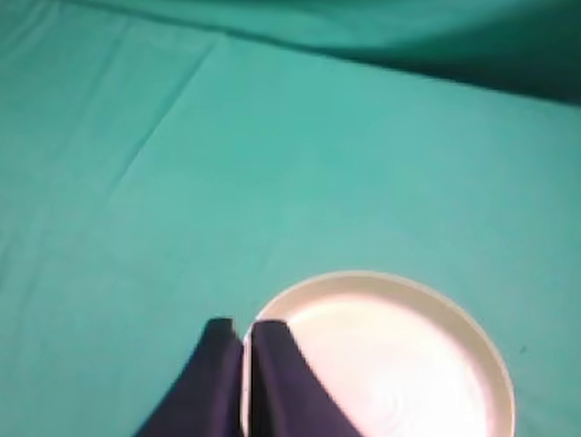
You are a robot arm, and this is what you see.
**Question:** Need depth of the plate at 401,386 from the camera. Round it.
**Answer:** 52 centimeters from the camera.

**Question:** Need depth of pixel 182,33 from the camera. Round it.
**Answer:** 85 centimeters from the camera.

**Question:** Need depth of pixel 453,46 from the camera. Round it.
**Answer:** 80 centimeters from the camera.

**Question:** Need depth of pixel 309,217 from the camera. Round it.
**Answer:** 64 centimeters from the camera.

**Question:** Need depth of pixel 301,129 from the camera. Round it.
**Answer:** 73 centimeters from the camera.

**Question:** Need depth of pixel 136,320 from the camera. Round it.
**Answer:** 55 centimeters from the camera.

